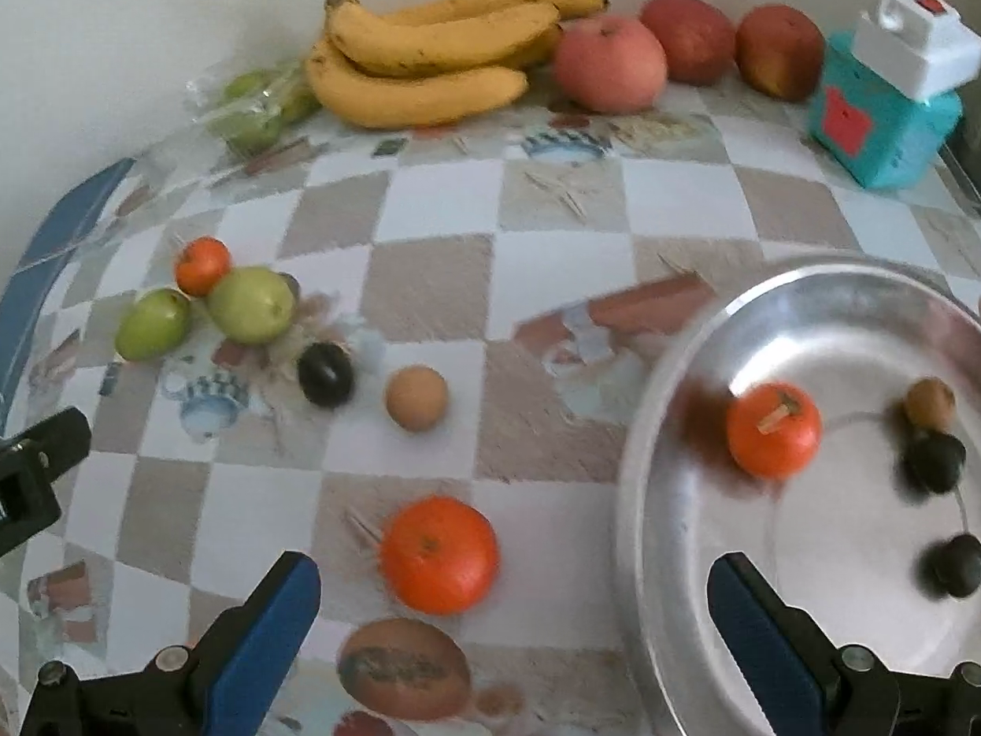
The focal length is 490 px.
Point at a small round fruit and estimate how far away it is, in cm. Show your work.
Pixel: (416, 396)
Edge pixels: (416, 365), (416, 433)
Apparent size = 433 − 365 = 68 px
Real size ≈ 2.7 cm
Distance from the camera = focal length × real size ÷ apparent size = 490 × 2.7 ÷ 68 = 19.5 cm
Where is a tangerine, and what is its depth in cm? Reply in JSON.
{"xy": [775, 429], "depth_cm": 14.6}
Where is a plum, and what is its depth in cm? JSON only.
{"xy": [326, 373], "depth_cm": 19.2}
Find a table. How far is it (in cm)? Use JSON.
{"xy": [560, 211], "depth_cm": 23.2}
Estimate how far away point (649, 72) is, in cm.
22.7
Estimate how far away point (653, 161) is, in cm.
24.1
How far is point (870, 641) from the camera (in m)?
0.137
